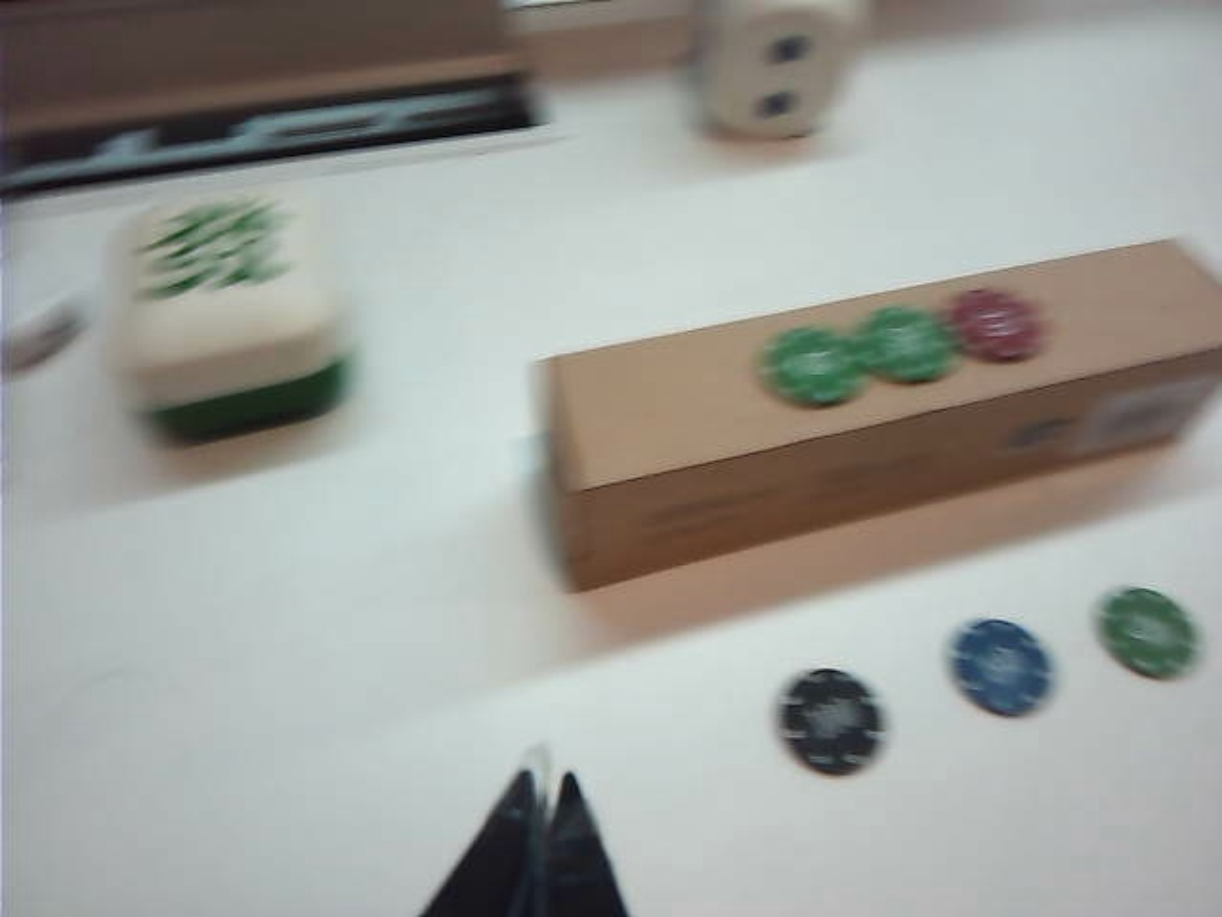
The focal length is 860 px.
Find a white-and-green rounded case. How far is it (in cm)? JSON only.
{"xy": [226, 321], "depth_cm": 34.3}
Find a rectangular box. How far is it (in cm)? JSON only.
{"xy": [860, 449], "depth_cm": 32.6}
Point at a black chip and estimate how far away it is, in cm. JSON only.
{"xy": [831, 719], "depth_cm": 31.7}
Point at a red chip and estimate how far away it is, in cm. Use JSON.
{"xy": [997, 321], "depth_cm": 34.4}
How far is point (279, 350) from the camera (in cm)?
35.0
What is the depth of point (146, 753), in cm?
30.2
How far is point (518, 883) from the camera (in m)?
0.082
